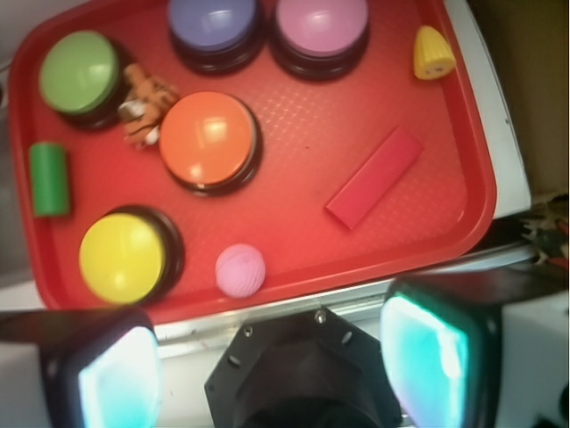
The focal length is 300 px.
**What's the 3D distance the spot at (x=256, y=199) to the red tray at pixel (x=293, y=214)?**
3.4 cm

